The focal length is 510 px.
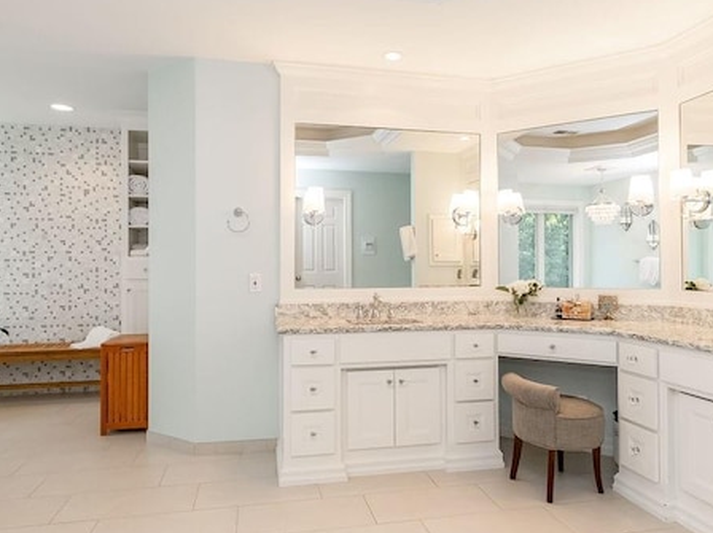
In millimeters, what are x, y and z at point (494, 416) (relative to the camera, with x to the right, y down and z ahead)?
(845, 915, 3146)

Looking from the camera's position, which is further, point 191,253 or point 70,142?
point 70,142

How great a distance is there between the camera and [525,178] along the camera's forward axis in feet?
11.8

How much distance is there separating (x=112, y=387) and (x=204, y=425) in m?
0.88

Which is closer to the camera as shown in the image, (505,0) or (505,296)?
(505,0)

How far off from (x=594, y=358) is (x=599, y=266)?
0.83 metres

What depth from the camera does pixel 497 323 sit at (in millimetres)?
3127

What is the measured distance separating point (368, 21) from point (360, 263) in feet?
5.06

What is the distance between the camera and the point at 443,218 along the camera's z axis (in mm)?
3668

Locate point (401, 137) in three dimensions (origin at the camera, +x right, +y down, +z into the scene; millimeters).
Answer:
(325, -921, 3631)

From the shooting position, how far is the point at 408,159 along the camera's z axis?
144 inches

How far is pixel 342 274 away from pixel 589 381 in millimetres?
1807

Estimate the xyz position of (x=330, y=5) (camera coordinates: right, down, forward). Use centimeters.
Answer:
(-13, -135, 263)

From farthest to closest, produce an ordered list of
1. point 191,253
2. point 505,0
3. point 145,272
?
point 145,272
point 191,253
point 505,0

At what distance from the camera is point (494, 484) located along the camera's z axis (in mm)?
2899

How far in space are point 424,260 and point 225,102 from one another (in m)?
1.74

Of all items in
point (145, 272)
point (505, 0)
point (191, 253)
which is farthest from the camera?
point (145, 272)

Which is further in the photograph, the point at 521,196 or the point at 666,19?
the point at 521,196

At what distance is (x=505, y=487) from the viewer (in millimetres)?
2857

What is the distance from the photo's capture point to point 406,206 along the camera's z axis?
3655 mm

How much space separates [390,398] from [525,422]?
768mm

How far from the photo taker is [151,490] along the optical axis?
2.87 m

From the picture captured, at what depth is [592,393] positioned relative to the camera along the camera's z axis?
11.2 ft
